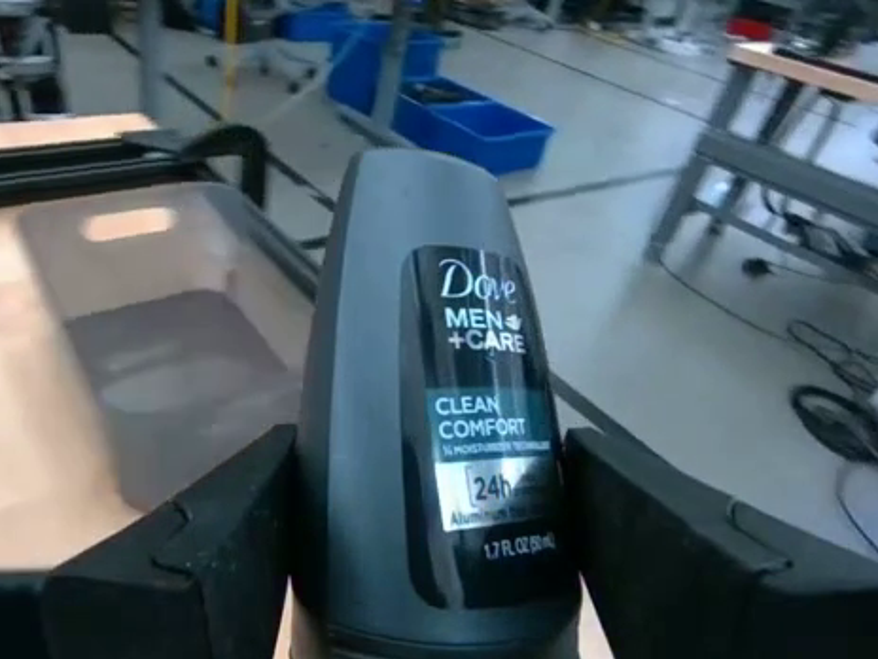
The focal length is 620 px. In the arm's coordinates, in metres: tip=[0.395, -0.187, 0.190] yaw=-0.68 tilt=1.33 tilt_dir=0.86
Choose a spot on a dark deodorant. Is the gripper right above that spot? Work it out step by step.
Dark deodorant: at (430, 379)
Going straight down, the gripper lands at: (426, 448)
Gap right in the image: about -0.005 m
Gap up in the image: about -0.012 m (as if seen from straight overhead; perspective puts the point's pixel above the landing spot)
Image right, in the arm's axes = (cos(yaw), sin(yaw)) = (cos(-0.68), sin(-0.68)) = (0.778, -0.629)
Image up, in the arm's axes = (-sin(yaw), cos(yaw)) = (0.629, 0.778)
Move = gap right * image right + gap up * image up = -0.005 * (0.778, -0.629) + (-0.012) * (0.629, 0.778) = (-0.011, -0.006) m
Goal = tip + move = (0.395, -0.187) + (-0.011, -0.006) = (0.384, -0.193) m
Length of the move = sqrt((-0.011)^2 + (-0.006)^2) = 0.013 m
Lined up (within 0.02 m)? 0.013 < 0.02, so yes
